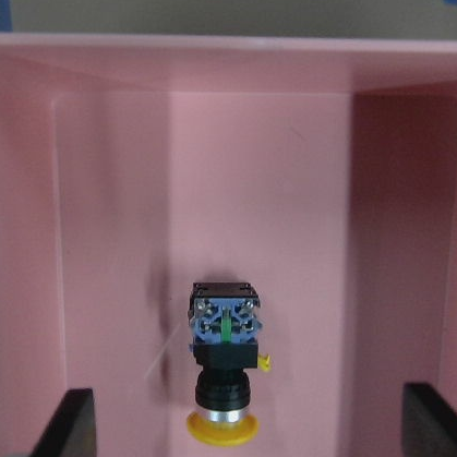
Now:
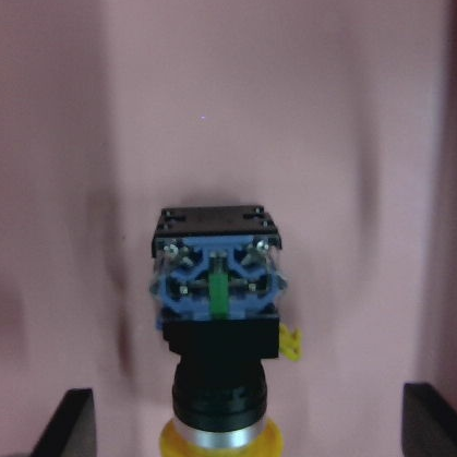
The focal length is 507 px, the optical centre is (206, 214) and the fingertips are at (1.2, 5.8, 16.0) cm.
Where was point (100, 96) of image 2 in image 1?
[165, 221]
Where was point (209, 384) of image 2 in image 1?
[218, 382]
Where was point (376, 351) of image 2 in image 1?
[315, 373]
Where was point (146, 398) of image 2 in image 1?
[176, 404]
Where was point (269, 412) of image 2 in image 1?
[251, 408]
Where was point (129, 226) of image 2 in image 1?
[174, 292]
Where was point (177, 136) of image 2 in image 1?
[204, 243]
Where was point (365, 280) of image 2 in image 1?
[308, 329]
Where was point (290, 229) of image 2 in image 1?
[264, 296]
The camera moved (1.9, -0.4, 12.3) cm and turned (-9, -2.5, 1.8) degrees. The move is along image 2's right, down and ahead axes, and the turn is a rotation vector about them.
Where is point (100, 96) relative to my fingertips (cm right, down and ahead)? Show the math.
Match in image 1: (165, 221)
Lens distortion: small
With the camera's turn undone = (165, 221) rotated by (9, 2.5, -1.8) degrees = (186, 142)
Disparity in x = 186 − 100 = 86 px
Pixels from centre = 186 − 206 = -20 px
Depth = (focal length × move right − pixels from centre × move ahead) ÷ disparity = (507 × 1.9 − (-20) × 12.3) ÷ 86 = (963.3 − (-246)) ÷ 86 = 1209.3 ÷ 86 = 14.1 cm
Right of the camera = (x − centre x) × depth ÷ focal length = (100 − 206) × 14.1 ÷ 507 = -2.9 cm
Down from the camera = (y − centre y) × depth ÷ focal length = (96 − 214) × 14.1 ÷ 507 = -3.3 cm
From the fingertips = (right, down, depth) − fingertips = (-2.9, -3.3, 14.1) − (1.2, 5.8, 16.0) = (-4.1, -9.1, -1.9) cm
Between the fingers? no
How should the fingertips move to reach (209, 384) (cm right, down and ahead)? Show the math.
Match in image 1: (218, 382)
Lens distortion: small
With the camera's turn undone = (218, 382) rotated by (9, 2.5, -1.8) degrees = (243, 297)
Disparity in y = 297 − 384 = -87 px
Pixels from centre = 297 − 214 = 83 px
Depth = (focal length × move down − pixels from centre × move ahead) ÷ disparity = (507 × (-0.4) − 83 × 12.3) ÷ (-87) = (-202.8 − 1020.9) ÷ (-87) = -1223.7 ÷ (-87) = 14.1 cm
Right of the camera = (x − centre x) × depth ÷ focal length = (209 − 206) × 14.1 ÷ 507 = 0.1 cm
Down from the camera = (y − centre y) × depth ÷ focal length = (384 − 214) × 14.1 ÷ 507 = 4.7 cm
From the fingertips = (right, down, depth) − fingertips = (0.1, 4.7, 14.1) − (1.2, 5.8, 16.0) = (-1.1, -1.1, -1.9) cm
Between the fingers? maybe
